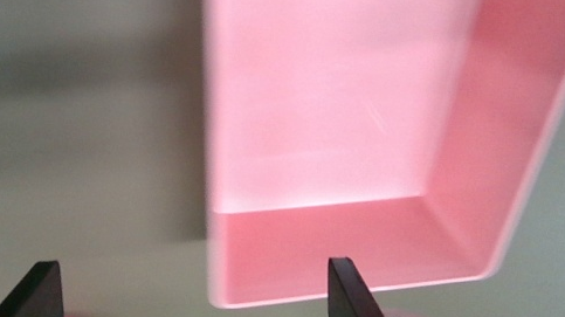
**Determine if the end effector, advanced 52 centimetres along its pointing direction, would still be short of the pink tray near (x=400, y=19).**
no

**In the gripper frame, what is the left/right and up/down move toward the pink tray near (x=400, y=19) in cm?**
right: 15.7 centimetres, then up: 10.1 centimetres

